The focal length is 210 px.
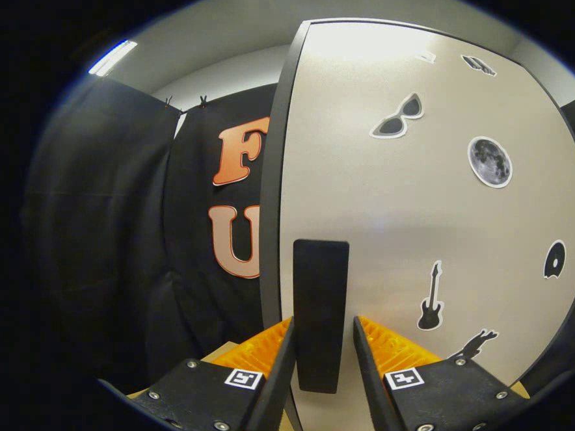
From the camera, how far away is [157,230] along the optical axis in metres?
0.836

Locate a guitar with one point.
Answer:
(431,299)

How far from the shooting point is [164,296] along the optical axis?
77.3cm

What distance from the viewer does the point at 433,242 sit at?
120 mm

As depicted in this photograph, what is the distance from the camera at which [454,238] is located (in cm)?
11.5

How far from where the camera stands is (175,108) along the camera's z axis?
0.927 metres

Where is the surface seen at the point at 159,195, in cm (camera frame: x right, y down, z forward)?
(-60.8, -11.4, 86.7)

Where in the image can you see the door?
(425,209)

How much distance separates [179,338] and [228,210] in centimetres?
71.7

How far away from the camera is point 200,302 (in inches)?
30.91

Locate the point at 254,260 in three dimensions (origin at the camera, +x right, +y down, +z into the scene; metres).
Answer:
(-0.117, 0.171, 0.705)

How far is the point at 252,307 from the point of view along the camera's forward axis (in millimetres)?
699

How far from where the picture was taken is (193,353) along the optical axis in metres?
0.727

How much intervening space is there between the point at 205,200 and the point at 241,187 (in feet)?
0.601

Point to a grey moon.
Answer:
(490, 162)

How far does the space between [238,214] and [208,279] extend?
0.327m

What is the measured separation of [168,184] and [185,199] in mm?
155
